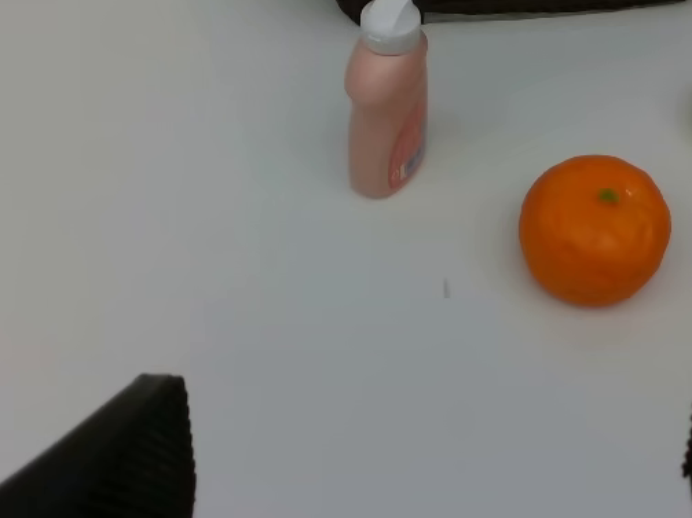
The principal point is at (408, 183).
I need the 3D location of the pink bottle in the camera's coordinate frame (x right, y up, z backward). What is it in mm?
(-10, 51, -389)
